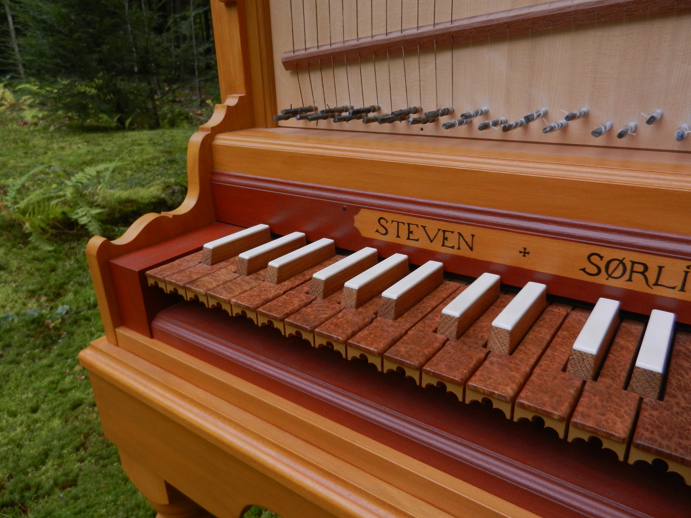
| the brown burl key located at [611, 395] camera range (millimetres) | 398 |
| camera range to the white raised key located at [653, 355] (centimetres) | 40.4 |
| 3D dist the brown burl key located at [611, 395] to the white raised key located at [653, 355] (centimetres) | 3.8 |
